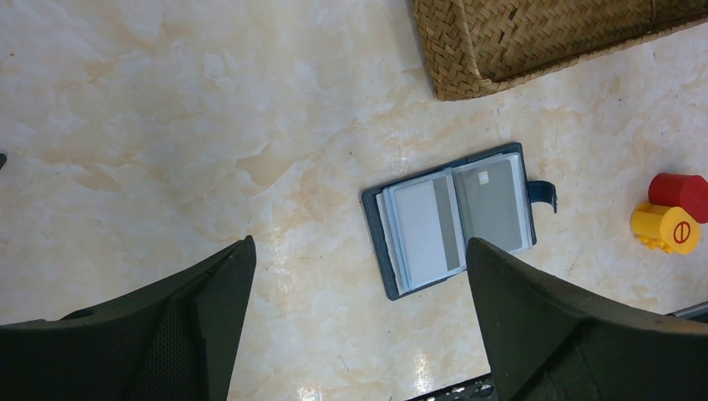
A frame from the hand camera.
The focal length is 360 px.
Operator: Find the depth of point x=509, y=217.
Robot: About 332 mm
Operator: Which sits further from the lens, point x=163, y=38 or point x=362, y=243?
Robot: Point x=362, y=243
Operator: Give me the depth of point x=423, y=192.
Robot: About 304 mm
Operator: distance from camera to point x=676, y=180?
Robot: About 374 mm
